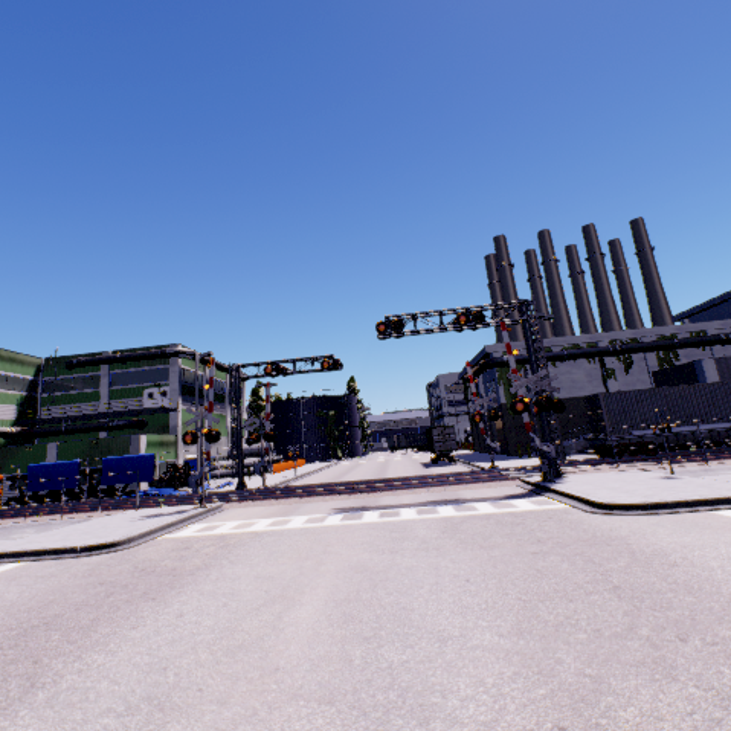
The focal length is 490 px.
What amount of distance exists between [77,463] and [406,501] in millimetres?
26430

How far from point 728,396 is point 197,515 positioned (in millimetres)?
30462

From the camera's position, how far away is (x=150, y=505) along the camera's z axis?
26921mm

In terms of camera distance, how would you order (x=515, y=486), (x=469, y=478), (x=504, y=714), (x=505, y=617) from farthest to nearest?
1. (x=469, y=478)
2. (x=515, y=486)
3. (x=505, y=617)
4. (x=504, y=714)

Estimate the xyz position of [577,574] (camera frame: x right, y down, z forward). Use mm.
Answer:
(3850, 3772, 9557)

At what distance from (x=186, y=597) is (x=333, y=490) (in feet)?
61.1

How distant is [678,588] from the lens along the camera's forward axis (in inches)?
331

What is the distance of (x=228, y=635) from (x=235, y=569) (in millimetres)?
4454

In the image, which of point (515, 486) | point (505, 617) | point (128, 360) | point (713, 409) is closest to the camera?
point (505, 617)

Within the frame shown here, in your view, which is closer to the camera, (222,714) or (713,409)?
(222,714)

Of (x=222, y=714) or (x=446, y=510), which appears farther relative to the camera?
(x=446, y=510)

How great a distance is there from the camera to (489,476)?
28114mm

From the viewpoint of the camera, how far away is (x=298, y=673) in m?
6.35

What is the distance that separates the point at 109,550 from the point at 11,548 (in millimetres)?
3798

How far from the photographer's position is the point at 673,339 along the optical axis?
154 feet

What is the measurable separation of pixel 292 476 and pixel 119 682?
131ft

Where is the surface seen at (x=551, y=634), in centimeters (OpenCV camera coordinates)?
(244, 352, 699)

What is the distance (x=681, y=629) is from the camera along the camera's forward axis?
22.4 feet

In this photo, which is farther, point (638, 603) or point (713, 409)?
point (713, 409)

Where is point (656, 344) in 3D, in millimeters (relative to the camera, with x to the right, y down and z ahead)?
(27021, -2180, 46893)

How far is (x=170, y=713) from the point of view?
5610mm

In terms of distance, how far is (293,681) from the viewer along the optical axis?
616 centimetres

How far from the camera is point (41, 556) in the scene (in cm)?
1577
